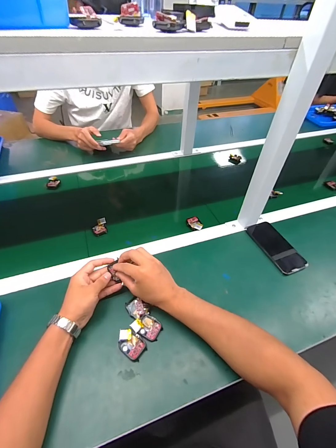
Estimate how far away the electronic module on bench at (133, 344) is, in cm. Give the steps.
Edge pixels: (119, 331), (142, 352)
Actual span parallel to the image plane ≈ 5.8 cm
Span in the image = √((142 − 119)² + (352 − 331)²) = 31 px
Focal length ≈ 220 px
Distance = focal length × actual span / span in the image = 220 × 5.8 / 31 = 41.2 cm
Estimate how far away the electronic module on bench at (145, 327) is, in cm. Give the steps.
Edge pixels: (130, 324), (157, 338)
Actual span parallel to the image plane ≈ 5.9 cm
Span in the image = √((157 − 130)² + (338 − 324)²) = 30 px
Distance = focal length × actual span / span in the image = 220 × 5.9 / 30 = 43.3 cm
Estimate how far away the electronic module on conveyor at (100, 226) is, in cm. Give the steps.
Edge pixels: (99, 218), (99, 235)
Actual span parallel to the image plane ≈ 4.8 cm
Span in the image = 235 − 218 = 17 px
Distance = focal length × actual span / span in the image = 220 × 4.8 / 17 = 62.1 cm
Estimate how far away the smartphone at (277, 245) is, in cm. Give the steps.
Edge pixels: (253, 225), (298, 271)
Actual span parallel to the image plane ≈ 16.9 cm
Span in the image = √((298 − 253)² + (271 − 225)²) = 64 px
Distance = focal length × actual span / span in the image = 220 × 16.9 / 64 = 58.1 cm
